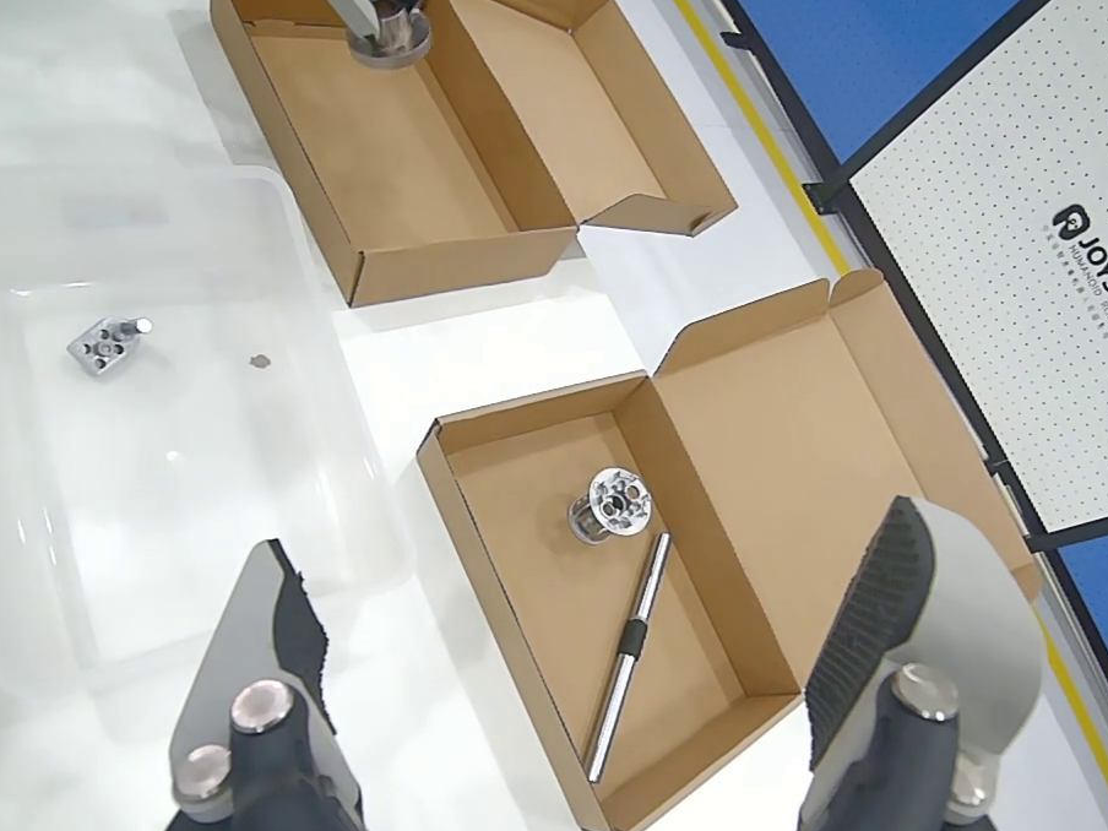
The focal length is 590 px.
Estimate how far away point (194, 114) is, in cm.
45.4
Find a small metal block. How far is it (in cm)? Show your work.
Location: (617, 505)
Opposite edges: (567, 515), (649, 494)
Size in pixels = sqrt((649 - 567)^2 + (515 - 494)^2) = 85 px
Real size ≈ 7.2 cm
Distance = focal length * real size / size in pixels = 590 * 7.2 / 85 = 50.0 cm
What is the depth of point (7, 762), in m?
0.292
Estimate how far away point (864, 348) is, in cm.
55.2
